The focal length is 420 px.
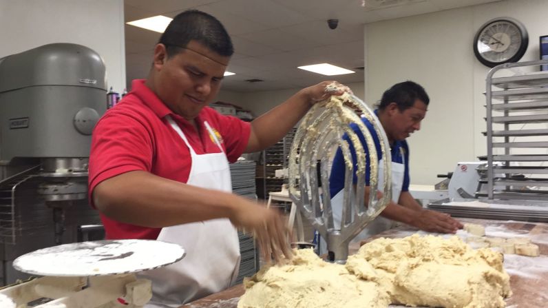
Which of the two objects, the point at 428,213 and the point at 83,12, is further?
the point at 83,12

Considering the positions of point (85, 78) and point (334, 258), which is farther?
point (85, 78)

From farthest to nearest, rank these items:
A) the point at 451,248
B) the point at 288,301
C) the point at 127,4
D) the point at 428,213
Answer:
the point at 127,4 > the point at 428,213 > the point at 451,248 > the point at 288,301

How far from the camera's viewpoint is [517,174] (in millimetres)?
3117

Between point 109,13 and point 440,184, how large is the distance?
329 centimetres

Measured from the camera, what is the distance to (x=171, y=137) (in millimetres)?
1241

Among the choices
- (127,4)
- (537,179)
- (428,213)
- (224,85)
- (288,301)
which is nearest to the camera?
(288,301)

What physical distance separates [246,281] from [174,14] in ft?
14.7

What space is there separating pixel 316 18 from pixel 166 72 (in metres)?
4.18

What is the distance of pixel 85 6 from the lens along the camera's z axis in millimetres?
3119

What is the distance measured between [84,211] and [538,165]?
407 cm

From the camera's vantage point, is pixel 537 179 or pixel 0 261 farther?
pixel 537 179

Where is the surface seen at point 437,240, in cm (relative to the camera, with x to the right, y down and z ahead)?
(51, 27, 132)

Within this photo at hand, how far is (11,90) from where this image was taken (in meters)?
2.28

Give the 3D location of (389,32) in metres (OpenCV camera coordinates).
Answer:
(1.44, -1.52, 5.30)

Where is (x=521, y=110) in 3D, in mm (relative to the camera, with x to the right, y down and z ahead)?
(1666, -292, 2854)

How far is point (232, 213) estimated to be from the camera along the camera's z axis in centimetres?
89

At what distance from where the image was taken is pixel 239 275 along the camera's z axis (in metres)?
3.27

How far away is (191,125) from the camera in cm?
137

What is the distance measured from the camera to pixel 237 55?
6.82 meters

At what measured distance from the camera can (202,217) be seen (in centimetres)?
90

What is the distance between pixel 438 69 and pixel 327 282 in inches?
179

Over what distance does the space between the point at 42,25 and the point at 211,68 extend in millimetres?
2287
